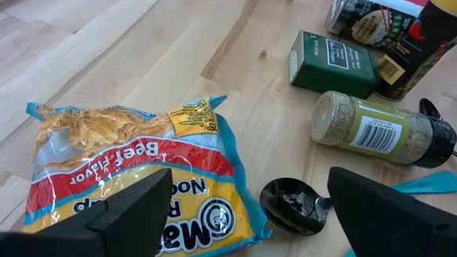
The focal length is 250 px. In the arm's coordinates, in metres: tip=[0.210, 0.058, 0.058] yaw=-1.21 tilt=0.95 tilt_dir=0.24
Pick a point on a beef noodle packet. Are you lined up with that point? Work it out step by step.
Beef noodle packet: pixel (132, 174)
Going straight down, the gripper lands at: (232, 210)
Offset right in the image ≈ -0.057 m
Offset up in the image ≈ 0.013 m
Image right, in the arm's axes = (cos(yaw), sin(yaw)) = (cos(-1.21), sin(-1.21)) = (0.353, -0.936)
Image up, in the arm's axes = (-sin(yaw), cos(yaw)) = (0.936, 0.353)
Move = offset right × image right + offset up × image up = -0.057 × (0.353, -0.936) + 0.013 × (0.936, 0.353) = (-0.008, 0.058) m
New position = tip + move = (0.210, 0.058) + (-0.008, 0.058) = (0.202, 0.116) m
Length of the move = √((-0.008)² + 0.058²) = 0.059 m
Lined up (within 0.02 m)? 0.059 ≥ 0.02, so no
